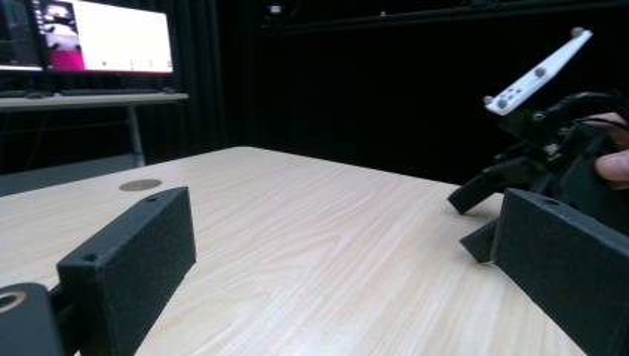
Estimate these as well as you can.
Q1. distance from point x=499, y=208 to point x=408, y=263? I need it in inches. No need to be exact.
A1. About 7 inches, straight-line.

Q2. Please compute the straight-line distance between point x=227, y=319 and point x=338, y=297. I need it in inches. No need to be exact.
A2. Close to 3 inches.

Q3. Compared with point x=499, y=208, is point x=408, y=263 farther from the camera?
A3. no

